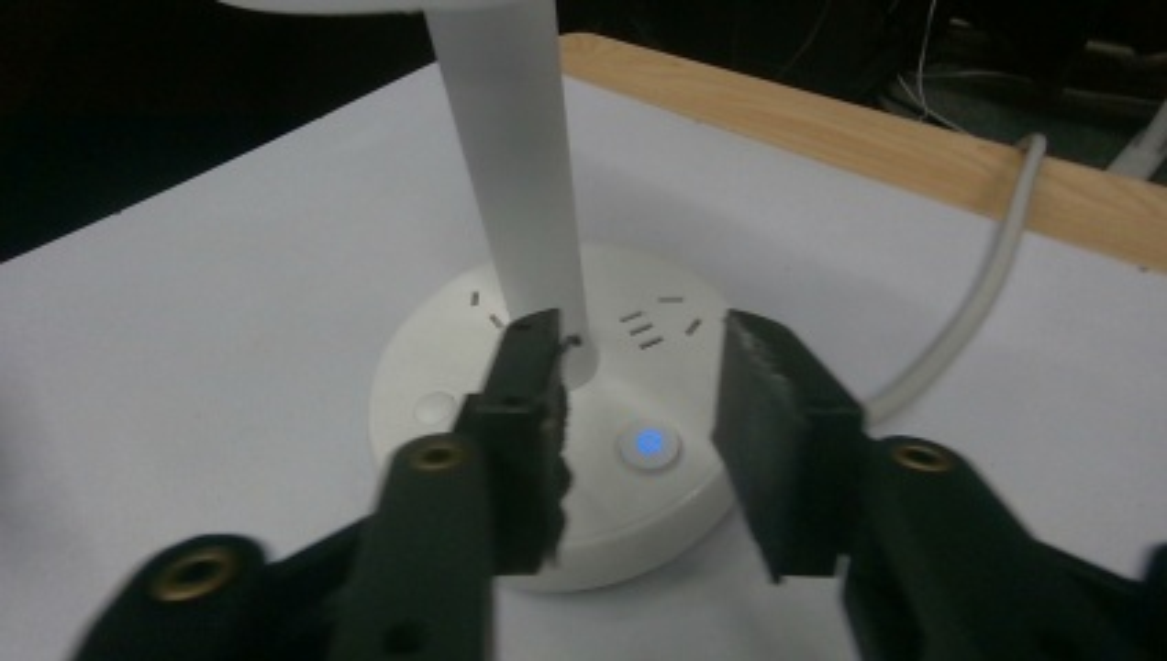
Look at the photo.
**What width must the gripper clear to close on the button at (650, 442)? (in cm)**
1.6

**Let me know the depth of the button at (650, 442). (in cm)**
15.5

